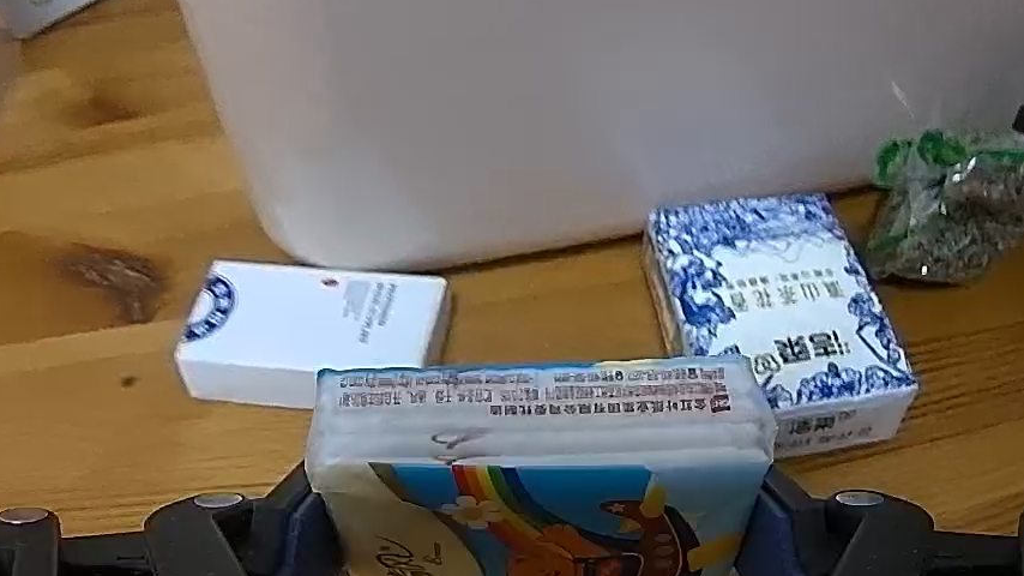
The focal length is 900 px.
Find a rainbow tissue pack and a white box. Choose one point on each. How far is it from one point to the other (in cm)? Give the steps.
Rainbow tissue pack: at (606, 483), depth ~ 11.3 cm
White box: at (266, 325), depth ~ 20.0 cm
Gap across the image ~ 7.3 cm
Depth gap = 20.0 - 11.3 = 8.7 cm
Distance = sqrt(gap across the image**2 + depth gap**2) = sqrt(7.3**2 + 8.7**2) = 11.4 cm
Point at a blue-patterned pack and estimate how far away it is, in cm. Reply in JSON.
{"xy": [766, 282], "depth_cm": 19.7}
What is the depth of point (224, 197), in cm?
25.6
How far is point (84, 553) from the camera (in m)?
0.09
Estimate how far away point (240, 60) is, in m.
0.17
